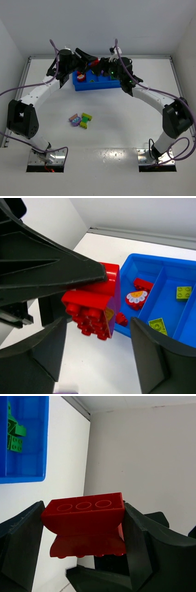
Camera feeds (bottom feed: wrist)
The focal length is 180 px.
the red brick @ <84, 512> width across: 2.2 inches.
estimated depth of the red brick @ <84, 512>: 5.1 inches.
